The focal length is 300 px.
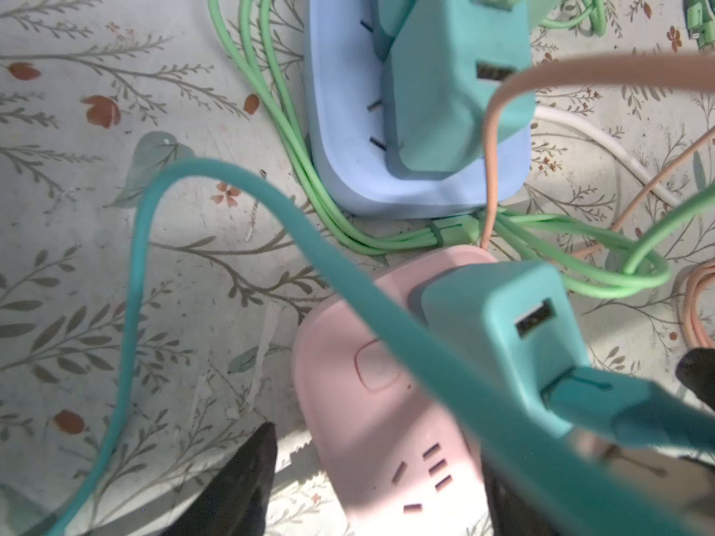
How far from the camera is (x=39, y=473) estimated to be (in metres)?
0.11

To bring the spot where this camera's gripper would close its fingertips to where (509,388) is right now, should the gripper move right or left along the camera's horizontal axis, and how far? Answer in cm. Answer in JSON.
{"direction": "right", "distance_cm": 3.1}

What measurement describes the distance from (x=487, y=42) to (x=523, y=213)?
0.371ft

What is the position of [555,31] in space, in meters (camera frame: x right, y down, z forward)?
(0.123, -0.137, 0.178)

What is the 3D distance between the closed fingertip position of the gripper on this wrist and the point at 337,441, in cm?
1.3

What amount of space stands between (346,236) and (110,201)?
89mm

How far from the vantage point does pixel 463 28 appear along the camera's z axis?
2.76 inches

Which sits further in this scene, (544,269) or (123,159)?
(123,159)

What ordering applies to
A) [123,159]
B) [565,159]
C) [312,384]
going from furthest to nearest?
[565,159] > [123,159] > [312,384]

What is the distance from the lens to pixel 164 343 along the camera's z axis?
0.394ft

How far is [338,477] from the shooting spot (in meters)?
0.10

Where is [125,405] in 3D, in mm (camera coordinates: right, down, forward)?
(-84, 47, 116)

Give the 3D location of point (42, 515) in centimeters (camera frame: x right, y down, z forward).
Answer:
(-10.6, 7.8, 10.9)

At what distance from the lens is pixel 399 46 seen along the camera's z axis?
9.4 cm

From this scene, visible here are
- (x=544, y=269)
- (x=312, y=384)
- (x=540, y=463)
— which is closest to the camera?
(x=540, y=463)

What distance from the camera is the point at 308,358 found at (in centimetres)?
9.7

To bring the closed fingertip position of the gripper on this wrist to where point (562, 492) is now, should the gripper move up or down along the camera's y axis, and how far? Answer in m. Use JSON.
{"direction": "up", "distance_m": 0.022}

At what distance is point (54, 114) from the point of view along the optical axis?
4.54 inches

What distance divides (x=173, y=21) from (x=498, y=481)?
7.47 inches

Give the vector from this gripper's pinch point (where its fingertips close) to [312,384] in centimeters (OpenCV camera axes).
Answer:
(-2.0, -1.6, 0.3)

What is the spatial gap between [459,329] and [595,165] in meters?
0.18

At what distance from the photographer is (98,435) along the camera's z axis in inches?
4.47

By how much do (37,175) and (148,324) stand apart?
0.06 metres

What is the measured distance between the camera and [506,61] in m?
0.07

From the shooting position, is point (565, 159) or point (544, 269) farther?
point (565, 159)

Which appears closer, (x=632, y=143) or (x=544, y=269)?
(x=544, y=269)

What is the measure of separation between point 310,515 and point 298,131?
0.15 m
